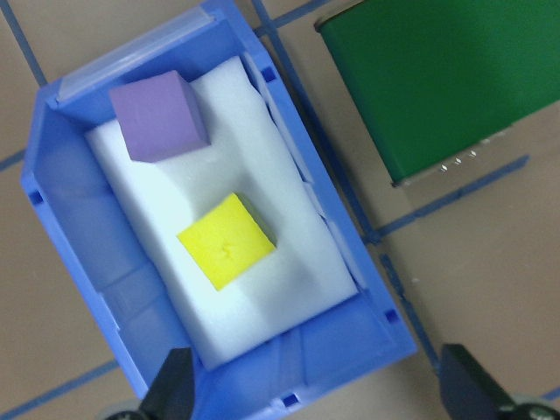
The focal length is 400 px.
**What is the depth value of the purple block seen at (x=158, y=116) in cm? Just the number.**
34.9

**I'm trying to tell which is farther from the camera, the spot at (x=233, y=207) or the spot at (x=303, y=299).**
spot at (x=303, y=299)

**Estimate how far the yellow block seen at (x=228, y=241) lies from the purple block seen at (x=158, y=116) in the physical scene. Report lengths in cm. Just the number.**
12.3

**Can you tell how far the spot at (x=436, y=158) is from the camera in cm? Just the number.**
34.6

